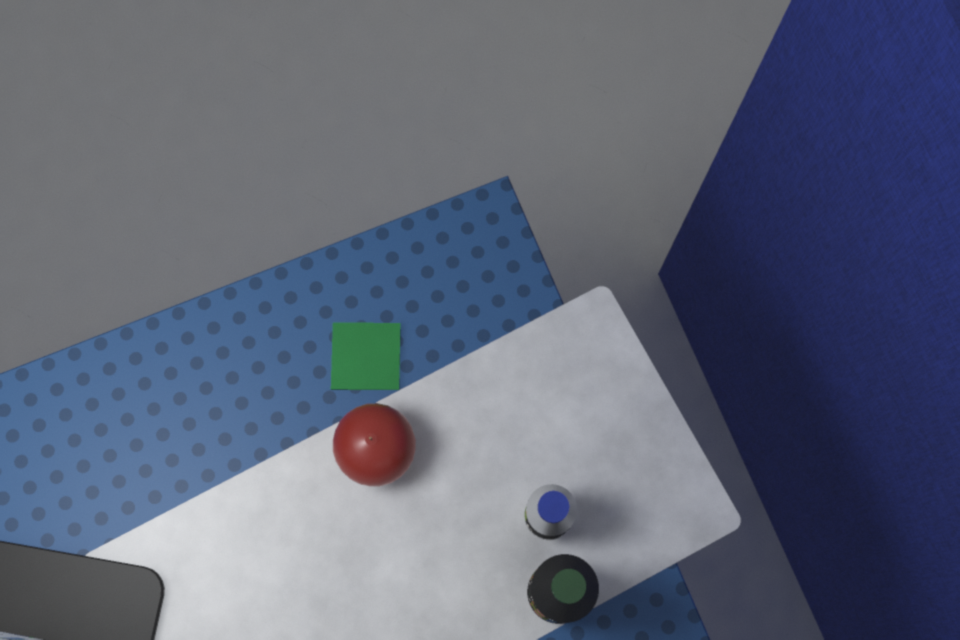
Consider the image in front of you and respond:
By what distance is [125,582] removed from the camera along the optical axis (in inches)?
53.81

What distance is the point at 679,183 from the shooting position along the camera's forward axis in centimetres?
240.0

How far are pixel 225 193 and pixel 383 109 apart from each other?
1.048 feet

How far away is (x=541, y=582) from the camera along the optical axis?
4.054 ft

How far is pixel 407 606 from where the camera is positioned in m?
1.371

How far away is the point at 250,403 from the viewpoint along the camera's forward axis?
4.655 ft

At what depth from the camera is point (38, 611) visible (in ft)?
4.463

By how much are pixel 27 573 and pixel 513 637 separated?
19.51 inches

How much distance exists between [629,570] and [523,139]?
1.192m

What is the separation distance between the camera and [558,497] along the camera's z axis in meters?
1.288

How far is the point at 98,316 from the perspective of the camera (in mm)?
2346

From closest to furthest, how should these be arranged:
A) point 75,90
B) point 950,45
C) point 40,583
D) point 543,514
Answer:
point 950,45 → point 543,514 → point 40,583 → point 75,90

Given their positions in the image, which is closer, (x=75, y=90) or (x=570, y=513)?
(x=570, y=513)

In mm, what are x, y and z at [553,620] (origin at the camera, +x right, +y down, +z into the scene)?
(68, 277, 1245)

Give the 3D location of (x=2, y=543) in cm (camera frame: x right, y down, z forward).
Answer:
(-48.6, 22.7, 137.6)

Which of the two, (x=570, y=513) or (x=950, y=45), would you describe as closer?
(x=950, y=45)

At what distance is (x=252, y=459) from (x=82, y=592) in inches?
8.41
